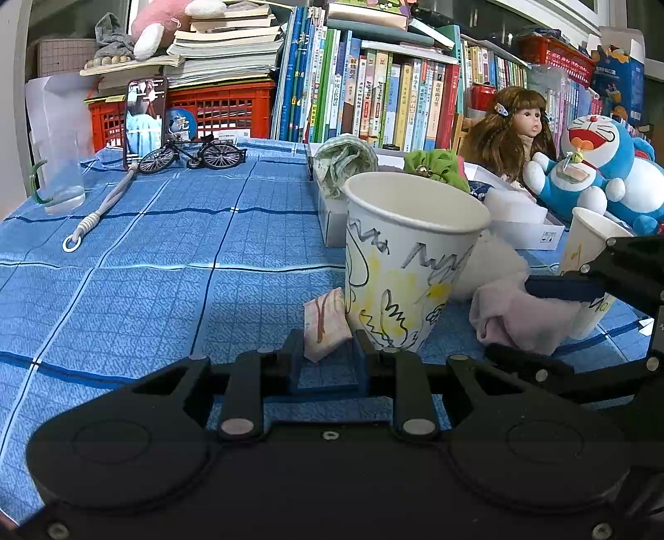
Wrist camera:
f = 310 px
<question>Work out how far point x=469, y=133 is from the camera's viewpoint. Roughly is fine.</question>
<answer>0.54 meters</answer>
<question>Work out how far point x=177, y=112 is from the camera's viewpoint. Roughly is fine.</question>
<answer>0.47 meters</answer>
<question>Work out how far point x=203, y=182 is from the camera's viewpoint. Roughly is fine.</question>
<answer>0.37 meters</answer>
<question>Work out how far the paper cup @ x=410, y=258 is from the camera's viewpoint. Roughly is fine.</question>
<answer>0.13 meters</answer>
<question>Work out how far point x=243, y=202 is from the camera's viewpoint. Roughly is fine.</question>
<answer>0.33 meters</answer>
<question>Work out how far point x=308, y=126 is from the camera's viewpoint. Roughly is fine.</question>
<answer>0.54 meters</answer>
